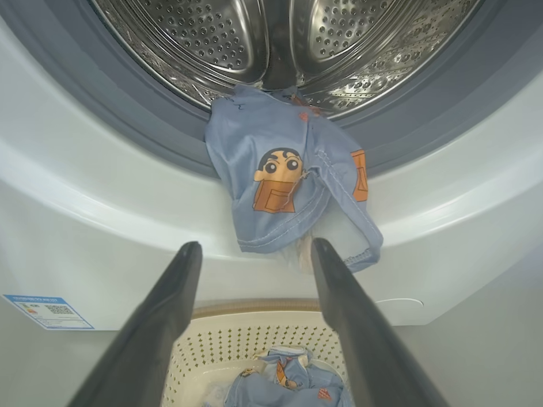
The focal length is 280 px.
* **proximity winner point 325,269 vs point 426,79:** point 325,269
* **proximity winner point 312,223 vs the drum at 264,37:** point 312,223
* **proximity winner point 12,383 vs point 16,48:** point 16,48
* **proximity winner point 363,64 vs point 274,348:** point 274,348
